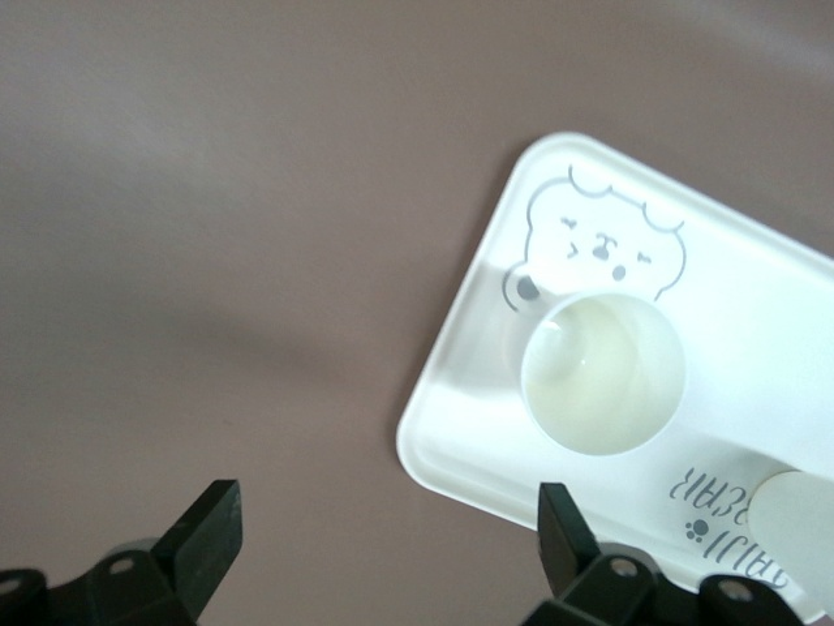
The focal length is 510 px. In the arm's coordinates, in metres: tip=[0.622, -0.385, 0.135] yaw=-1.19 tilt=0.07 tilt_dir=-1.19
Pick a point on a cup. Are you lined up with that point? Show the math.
Cup: pixel (603, 364)
Going straight down, the gripper lands at: (387, 402)
Gap right in the picture ~ 0.132 m
Gap up in the picture ~ 0.019 m
Picture right, in the arm's axes = (cos(yaw), sin(yaw)) = (cos(-1.19), sin(-1.19)) = (0.372, -0.928)
Picture up, in the arm's axes = (-sin(yaw), cos(yaw)) = (0.928, 0.372)
Move = gap right * picture right + gap up * picture up = 0.132 * (0.372, -0.928) + 0.019 * (0.928, 0.372) = (0.067, -0.115) m
Goal = tip + move = (0.622, -0.385) + (0.067, -0.115) = (0.689, -0.500) m
Length of the move = sqrt(0.067**2 + (-0.115)**2) = 0.133 m
Lined up (within 0.02 m)? 0.133 >= 0.02, so no
